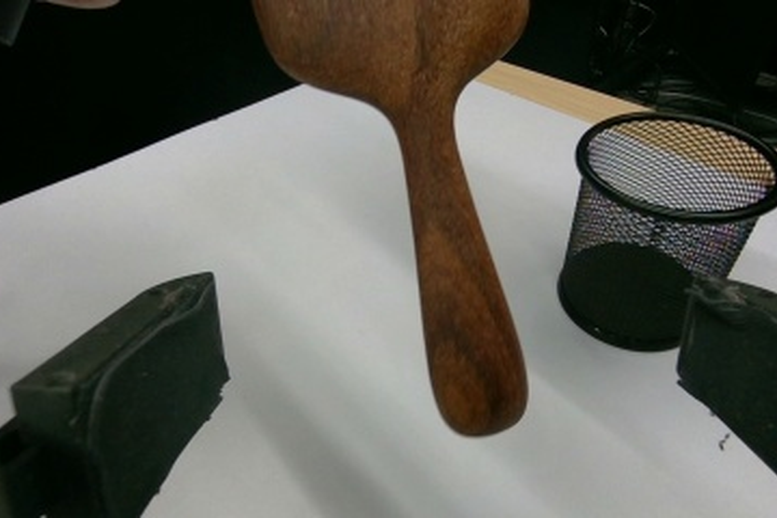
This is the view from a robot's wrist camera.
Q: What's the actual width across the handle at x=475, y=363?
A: 2.2 cm
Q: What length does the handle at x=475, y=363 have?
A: 9.9 cm
